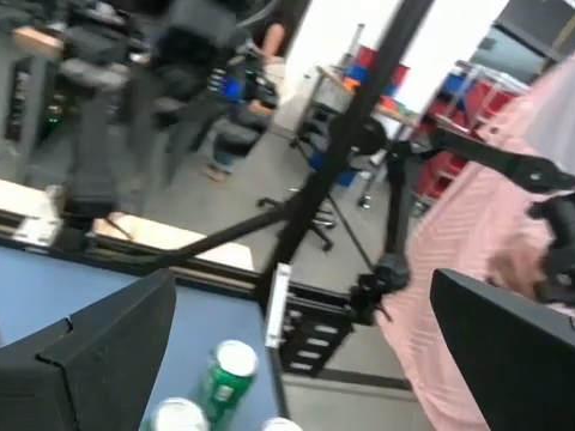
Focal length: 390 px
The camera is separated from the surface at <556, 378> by 6.8 cm.
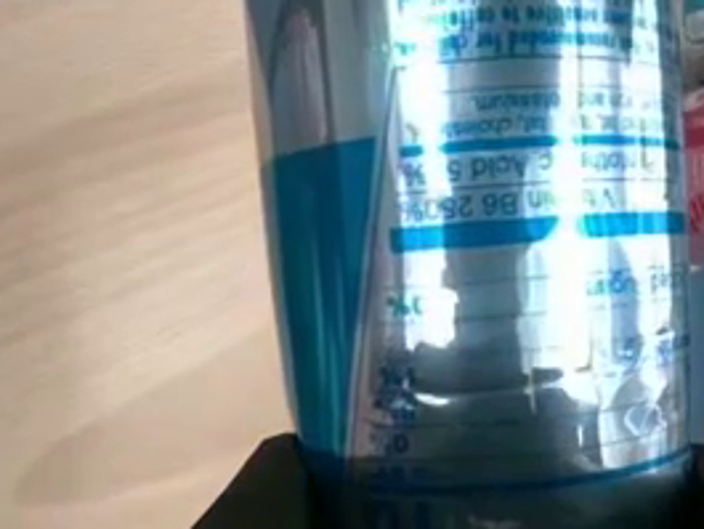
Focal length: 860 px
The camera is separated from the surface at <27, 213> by 25.8 cm.
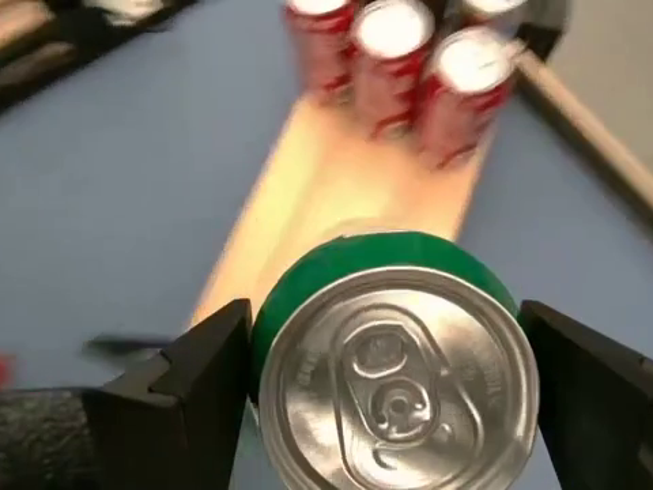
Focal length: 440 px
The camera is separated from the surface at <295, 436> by 8.1 cm.
